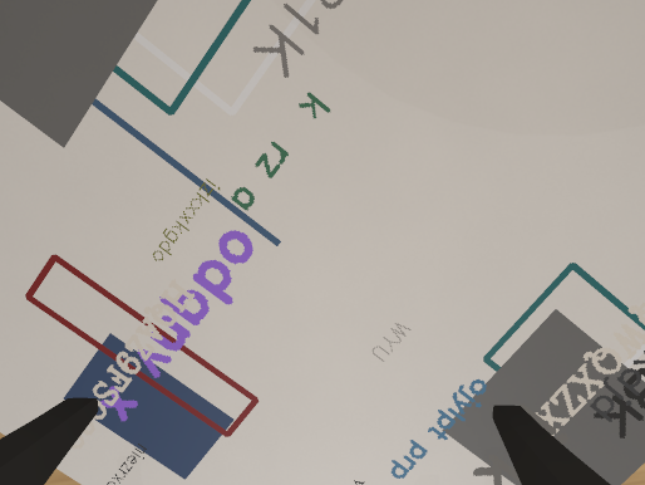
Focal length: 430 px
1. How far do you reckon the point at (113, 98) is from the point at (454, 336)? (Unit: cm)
Looks like 11.0cm.
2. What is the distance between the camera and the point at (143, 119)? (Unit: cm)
The point at (143, 119) sits about 11.5cm away.
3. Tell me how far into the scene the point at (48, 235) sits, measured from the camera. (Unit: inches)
It's roughly 4.8in from the lens.
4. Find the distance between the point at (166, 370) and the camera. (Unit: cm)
Its depth is about 12.6cm.
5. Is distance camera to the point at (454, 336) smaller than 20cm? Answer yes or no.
yes
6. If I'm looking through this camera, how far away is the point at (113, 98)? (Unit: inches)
Its depth is about 4.5in.
